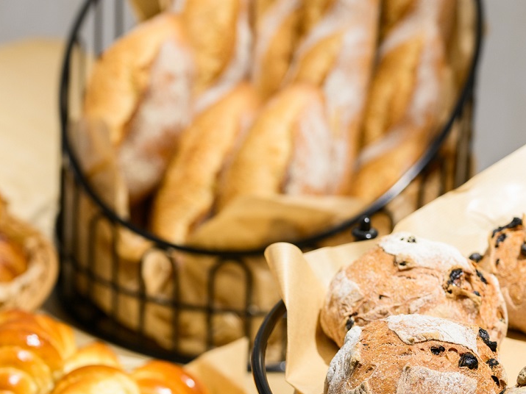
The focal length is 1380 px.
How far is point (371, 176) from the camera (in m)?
1.13
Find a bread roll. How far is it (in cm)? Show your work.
Position in the image: (143, 98)
Opposite edges: (131, 202), (154, 17)
Apparent span = sqrt((154 - 131)^2 + (202 - 17)^2) = 186 px
True span ≈ 15.4 cm
Depth = focal length * true span / apparent span = 1380 * 15.4 / 186 = 114.3 cm
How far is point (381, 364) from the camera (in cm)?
72.0
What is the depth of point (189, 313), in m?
1.11
